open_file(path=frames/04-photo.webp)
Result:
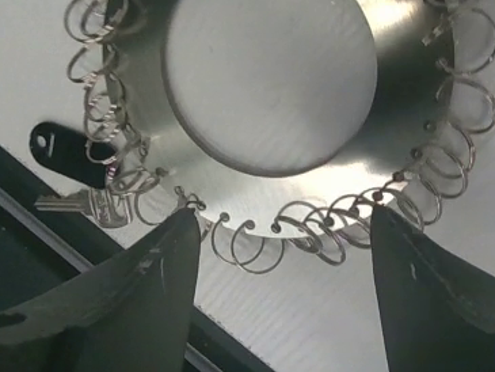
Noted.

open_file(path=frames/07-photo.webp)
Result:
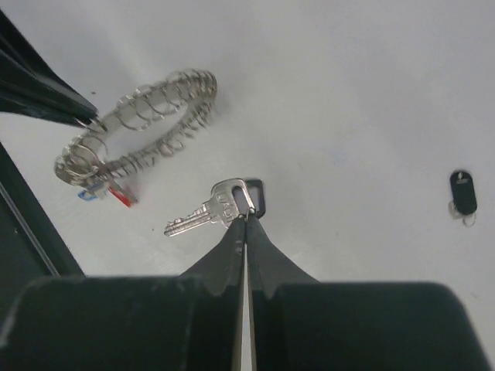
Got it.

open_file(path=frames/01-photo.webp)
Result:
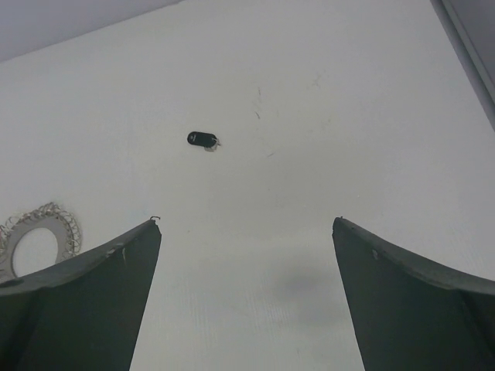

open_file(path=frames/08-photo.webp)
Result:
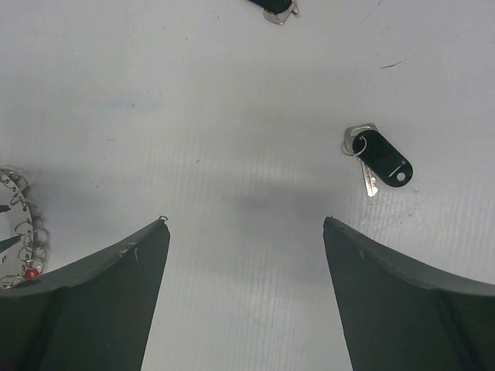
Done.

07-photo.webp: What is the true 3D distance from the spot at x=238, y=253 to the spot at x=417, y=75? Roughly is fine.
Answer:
331 mm
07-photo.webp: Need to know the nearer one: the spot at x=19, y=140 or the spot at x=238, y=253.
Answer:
The spot at x=238, y=253
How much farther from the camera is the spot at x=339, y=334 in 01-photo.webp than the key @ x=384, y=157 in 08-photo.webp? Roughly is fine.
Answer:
135 mm
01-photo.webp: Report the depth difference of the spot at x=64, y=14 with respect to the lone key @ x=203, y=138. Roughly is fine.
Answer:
100 mm
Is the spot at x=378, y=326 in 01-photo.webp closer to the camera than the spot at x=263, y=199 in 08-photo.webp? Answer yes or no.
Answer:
Yes
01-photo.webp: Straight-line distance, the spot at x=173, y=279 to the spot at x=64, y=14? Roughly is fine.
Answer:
533 mm
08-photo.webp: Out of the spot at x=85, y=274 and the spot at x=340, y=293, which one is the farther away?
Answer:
The spot at x=340, y=293
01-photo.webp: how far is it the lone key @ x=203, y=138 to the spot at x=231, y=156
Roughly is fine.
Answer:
53 mm
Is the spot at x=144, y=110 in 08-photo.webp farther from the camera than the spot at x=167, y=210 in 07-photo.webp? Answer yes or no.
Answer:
No
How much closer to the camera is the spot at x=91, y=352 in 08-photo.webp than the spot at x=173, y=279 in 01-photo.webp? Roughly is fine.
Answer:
333 mm
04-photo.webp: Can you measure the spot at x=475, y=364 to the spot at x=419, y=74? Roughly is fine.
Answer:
135 mm
